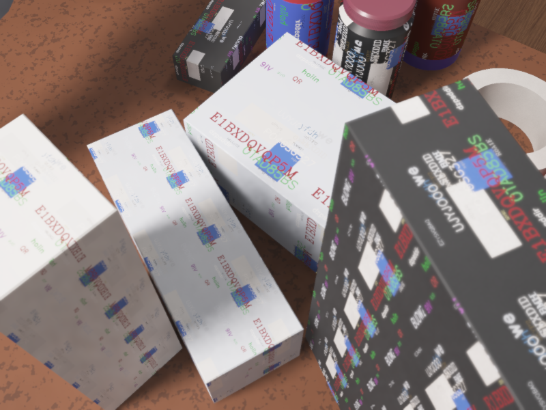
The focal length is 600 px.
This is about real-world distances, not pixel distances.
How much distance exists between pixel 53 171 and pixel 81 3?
43.5 centimetres

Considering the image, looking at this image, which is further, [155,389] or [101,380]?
[155,389]

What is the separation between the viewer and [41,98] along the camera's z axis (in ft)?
1.918

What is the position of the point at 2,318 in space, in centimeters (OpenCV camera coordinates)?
(-11.5, 4.9, 25.6)

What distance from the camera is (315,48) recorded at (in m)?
0.568

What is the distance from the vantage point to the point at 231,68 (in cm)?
58.0

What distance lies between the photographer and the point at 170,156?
46.9 centimetres

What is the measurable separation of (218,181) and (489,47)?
1.062 feet

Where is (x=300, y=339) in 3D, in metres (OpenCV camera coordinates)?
(0.020, 0.095, 0.424)

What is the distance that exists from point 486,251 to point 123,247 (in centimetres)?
17.2

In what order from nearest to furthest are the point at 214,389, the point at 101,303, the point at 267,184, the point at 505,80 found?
the point at 101,303
the point at 214,389
the point at 267,184
the point at 505,80

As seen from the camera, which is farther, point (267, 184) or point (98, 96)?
point (98, 96)

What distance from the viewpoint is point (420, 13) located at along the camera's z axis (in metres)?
0.551

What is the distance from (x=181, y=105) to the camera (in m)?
0.581

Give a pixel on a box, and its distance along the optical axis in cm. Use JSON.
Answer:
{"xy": [282, 140], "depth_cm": 45.9}

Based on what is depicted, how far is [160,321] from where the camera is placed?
1.299 ft

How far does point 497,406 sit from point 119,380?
0.946 feet

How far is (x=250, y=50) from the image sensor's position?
0.612m
